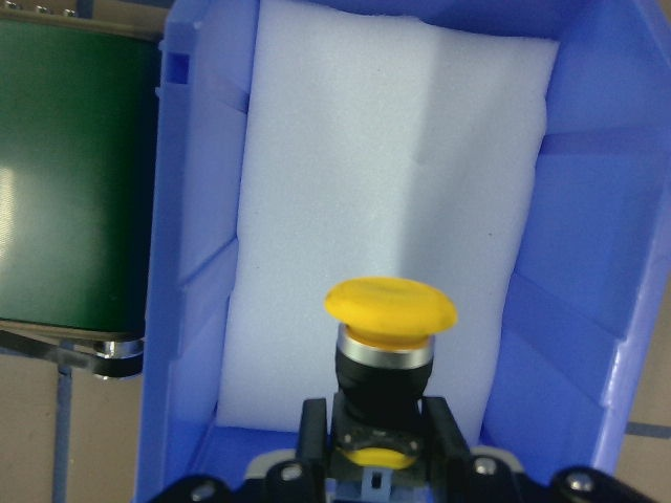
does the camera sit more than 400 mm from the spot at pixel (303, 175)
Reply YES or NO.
NO.
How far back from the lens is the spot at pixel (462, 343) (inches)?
12.0 in.
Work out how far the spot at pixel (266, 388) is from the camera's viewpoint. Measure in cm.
30.7 cm.
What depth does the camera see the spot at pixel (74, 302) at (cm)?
25.3 cm.
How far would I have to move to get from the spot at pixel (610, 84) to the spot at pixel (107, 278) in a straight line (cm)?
26.5 cm.
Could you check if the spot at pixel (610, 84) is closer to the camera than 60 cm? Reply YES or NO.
YES.
